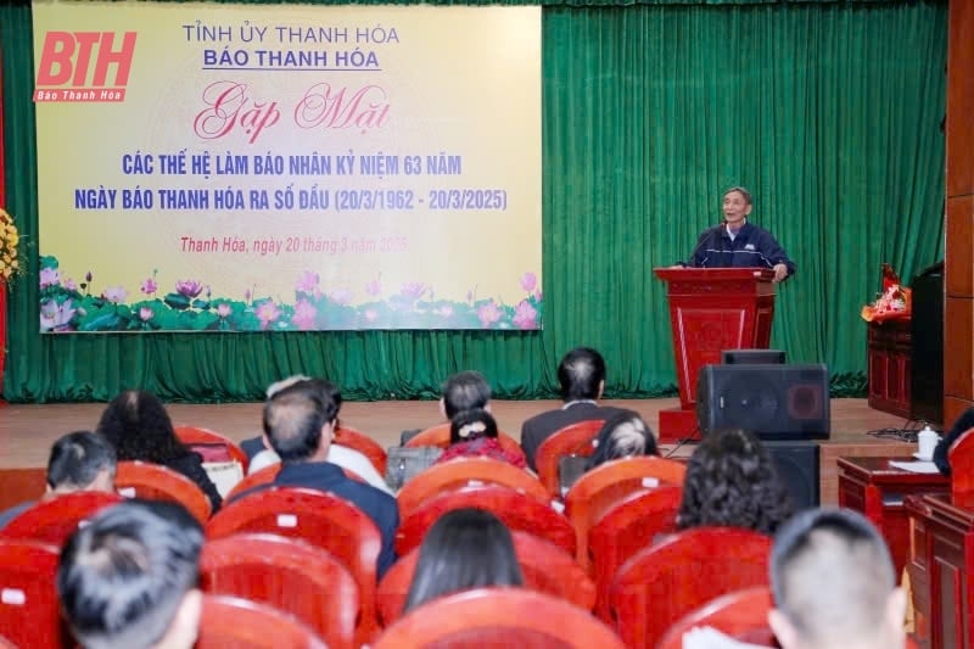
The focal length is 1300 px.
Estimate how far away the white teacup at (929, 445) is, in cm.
445.7
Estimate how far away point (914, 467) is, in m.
4.285
